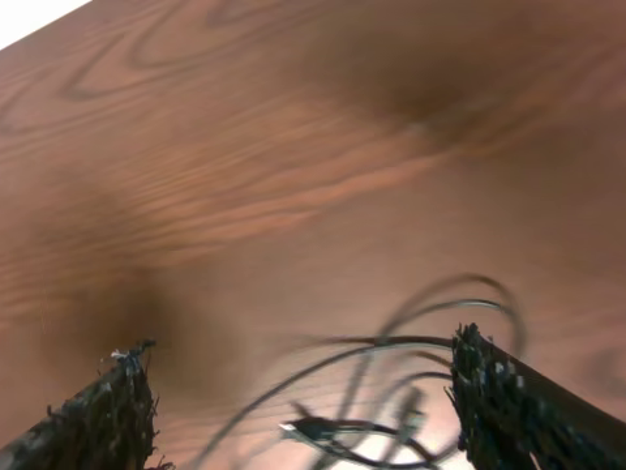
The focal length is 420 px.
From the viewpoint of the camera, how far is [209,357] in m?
0.408

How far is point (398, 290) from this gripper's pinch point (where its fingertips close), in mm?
297

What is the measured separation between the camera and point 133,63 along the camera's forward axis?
18.70 inches

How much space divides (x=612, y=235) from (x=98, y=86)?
1.766 feet

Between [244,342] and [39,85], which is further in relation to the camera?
[39,85]

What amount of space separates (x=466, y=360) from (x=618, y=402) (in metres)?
0.337

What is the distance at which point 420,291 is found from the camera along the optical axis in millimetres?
376

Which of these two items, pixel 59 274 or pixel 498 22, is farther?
pixel 59 274

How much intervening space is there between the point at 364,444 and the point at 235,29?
1.419 feet

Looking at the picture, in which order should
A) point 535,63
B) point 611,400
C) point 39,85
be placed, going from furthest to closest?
1. point 39,85
2. point 535,63
3. point 611,400

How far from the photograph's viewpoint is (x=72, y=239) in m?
0.460

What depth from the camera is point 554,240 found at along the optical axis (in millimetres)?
360

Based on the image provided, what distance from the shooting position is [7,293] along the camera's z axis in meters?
0.469

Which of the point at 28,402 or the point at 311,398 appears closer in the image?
the point at 311,398

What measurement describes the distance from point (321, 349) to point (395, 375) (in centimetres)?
6.8

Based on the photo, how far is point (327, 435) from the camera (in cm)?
37.5

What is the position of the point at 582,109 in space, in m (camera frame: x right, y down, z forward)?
(0.228, -0.107, 0.371)

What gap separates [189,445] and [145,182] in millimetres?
273

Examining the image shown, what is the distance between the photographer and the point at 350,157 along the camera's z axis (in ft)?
1.334

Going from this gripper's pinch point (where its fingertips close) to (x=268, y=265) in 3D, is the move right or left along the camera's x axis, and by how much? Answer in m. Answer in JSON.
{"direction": "left", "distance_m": 0.038}

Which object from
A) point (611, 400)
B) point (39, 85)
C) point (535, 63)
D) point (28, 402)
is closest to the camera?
point (611, 400)

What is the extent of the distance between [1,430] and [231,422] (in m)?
0.275

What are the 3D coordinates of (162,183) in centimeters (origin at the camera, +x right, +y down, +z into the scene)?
(-16.2, -5.5, 44.5)

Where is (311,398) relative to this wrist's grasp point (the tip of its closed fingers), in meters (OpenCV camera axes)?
(0.004, 0.113, 0.288)

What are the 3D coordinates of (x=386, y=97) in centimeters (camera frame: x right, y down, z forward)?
(7.0, -13.1, 40.7)

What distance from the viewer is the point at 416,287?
0.377 meters

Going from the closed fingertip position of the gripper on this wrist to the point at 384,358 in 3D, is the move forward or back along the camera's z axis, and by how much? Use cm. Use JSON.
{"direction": "forward", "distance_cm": 28.0}
